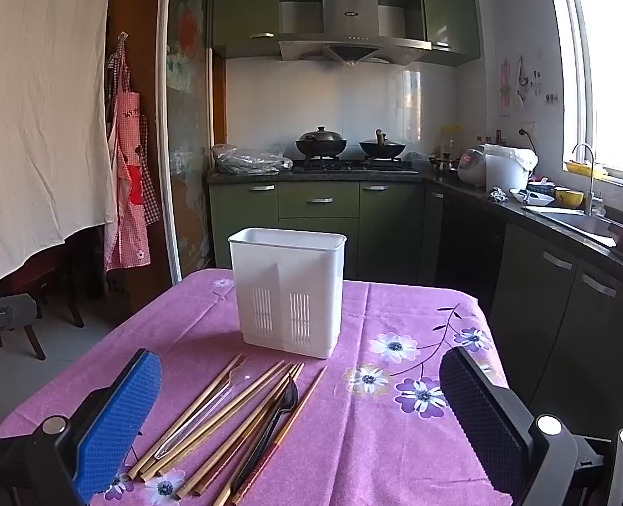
**what depth is the dark spoon located at 282,407 at
Use m.**
0.356 metres

**How much farther than the spot at pixel 250,402 is the spot at pixel 475,121 from the camera? Use m.**
1.688 metres

**Depth to the spot at pixel 322,66, please. Use m.**
2.206 metres

**Is the camera more than 0.7 metres away from the spot at pixel 295,303? Write 1 for yes and 0 for no.**
0

**What depth does the camera see the spot at pixel 508,308 at? Use m.**
1.079 metres

**Not the pixel distance, the real one: how far is the spot at pixel 295,303 from the spot at pixel 475,121? Use m.**
2.221 metres

**So how far away from us is the spot at pixel 288,259 in this picture? Use m.**
0.409 metres

